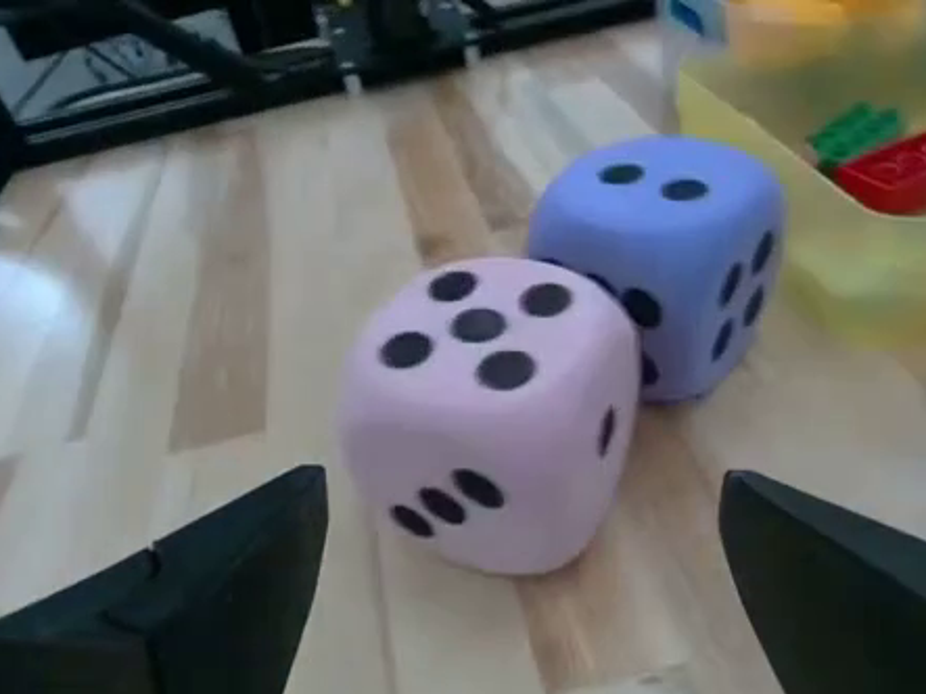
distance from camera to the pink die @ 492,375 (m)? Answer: ~0.194 m
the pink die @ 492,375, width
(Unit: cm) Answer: ~9.1 cm
